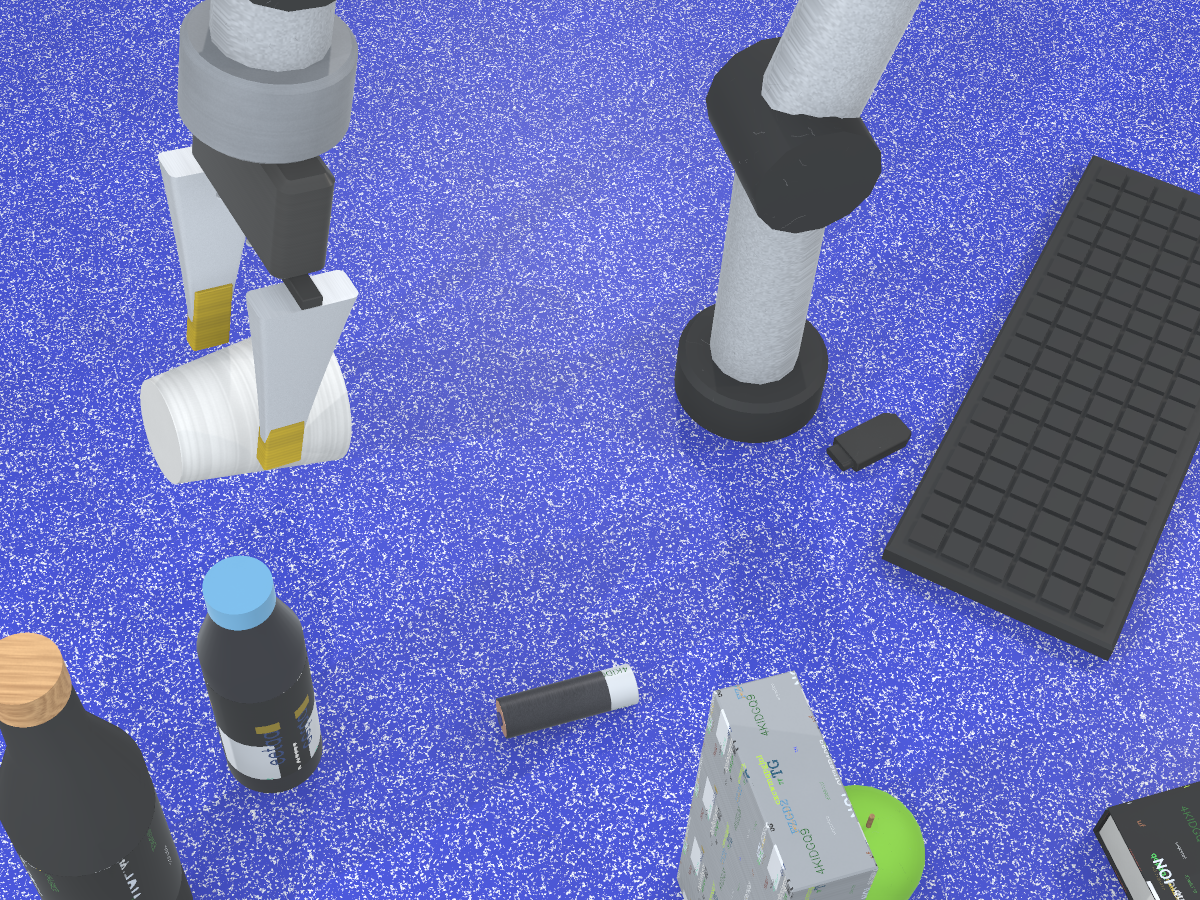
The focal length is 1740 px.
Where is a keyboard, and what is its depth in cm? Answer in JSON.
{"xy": [1073, 421], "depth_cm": 99.8}
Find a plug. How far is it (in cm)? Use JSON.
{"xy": [869, 442], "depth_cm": 99.3}
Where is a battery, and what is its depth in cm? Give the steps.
Pixel: (567, 701)
Edge pixels: (498, 719), (636, 682)
Size in the image = sqrt((636 - 498)**2 + (719 - 682)**2) = 143 px
Actual size ~ 7.2 cm
Depth = focal length * actual size / size in the image = 1740 * 7.2 / 143 = 87.6 cm
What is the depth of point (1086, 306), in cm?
105.3
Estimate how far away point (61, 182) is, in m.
1.10
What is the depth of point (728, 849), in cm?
72.3
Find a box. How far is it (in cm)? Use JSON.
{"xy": [770, 805], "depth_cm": 66.2}
